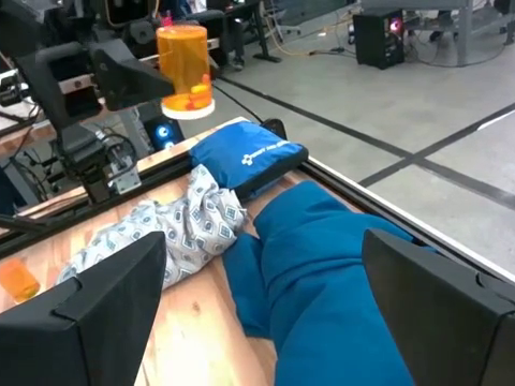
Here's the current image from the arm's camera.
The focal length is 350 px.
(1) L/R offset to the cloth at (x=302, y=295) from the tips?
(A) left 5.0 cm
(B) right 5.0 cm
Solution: B
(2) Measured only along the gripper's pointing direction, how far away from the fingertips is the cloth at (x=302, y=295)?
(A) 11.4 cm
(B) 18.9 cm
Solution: B
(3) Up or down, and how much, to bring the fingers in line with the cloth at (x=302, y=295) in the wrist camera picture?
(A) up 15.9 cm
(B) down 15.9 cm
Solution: B
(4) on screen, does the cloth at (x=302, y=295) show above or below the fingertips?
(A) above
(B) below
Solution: B
